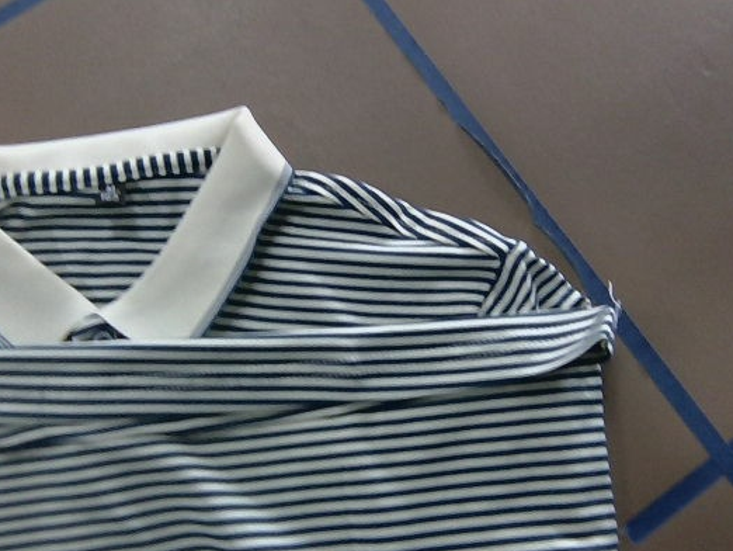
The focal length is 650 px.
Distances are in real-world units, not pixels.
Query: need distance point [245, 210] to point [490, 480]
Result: around 17.5 cm
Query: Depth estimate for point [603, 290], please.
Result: around 32.6 cm
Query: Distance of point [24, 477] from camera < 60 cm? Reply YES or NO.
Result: YES
